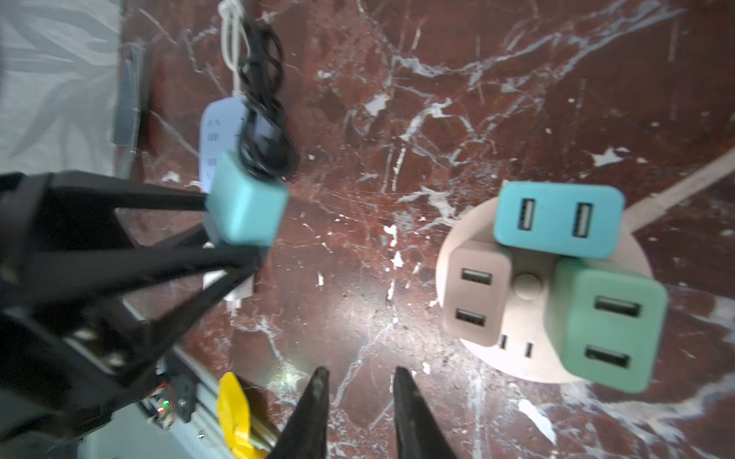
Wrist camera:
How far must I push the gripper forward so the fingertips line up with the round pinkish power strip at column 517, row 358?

4.2 cm from the fingertips.

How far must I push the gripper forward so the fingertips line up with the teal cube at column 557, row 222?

3.1 cm from the fingertips.

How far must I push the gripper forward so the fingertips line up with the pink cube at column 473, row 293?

3.2 cm from the fingertips.

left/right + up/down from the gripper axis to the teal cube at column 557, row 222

To center the teal cube at column 557, row 222 on the tool axis, the gripper moves 7.8 cm to the right and 4.5 cm up.

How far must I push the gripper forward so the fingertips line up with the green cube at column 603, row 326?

1.0 cm from the fingertips.

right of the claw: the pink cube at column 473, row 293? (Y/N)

Y

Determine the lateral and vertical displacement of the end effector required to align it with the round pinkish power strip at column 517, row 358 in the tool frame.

You'd move 9.2 cm to the right and 4.1 cm down.

